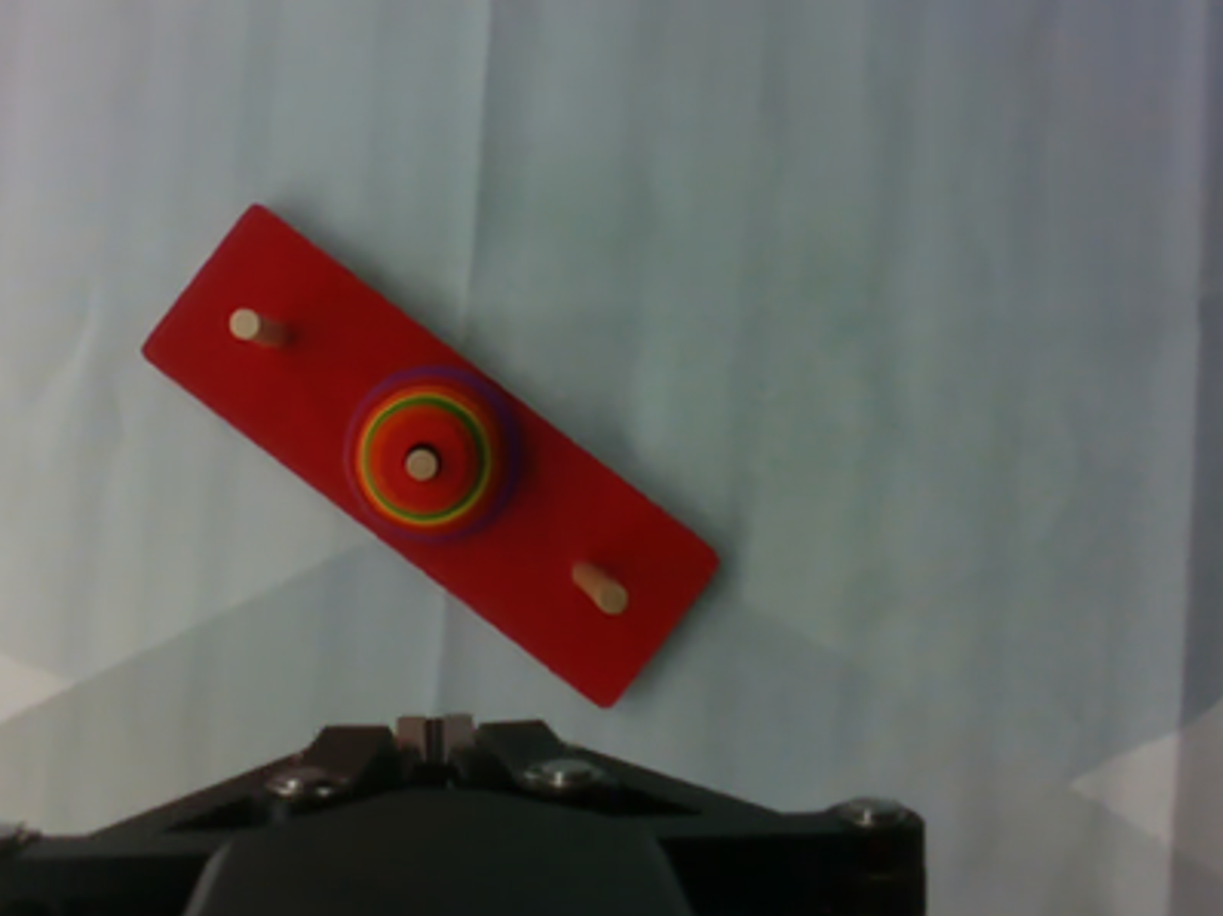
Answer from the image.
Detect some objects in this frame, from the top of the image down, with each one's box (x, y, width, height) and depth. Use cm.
1. red wooden peg board: [144, 205, 573, 503]; 39.7 cm
2. colorful stacking ring: [346, 371, 172, 168]; 36.0 cm

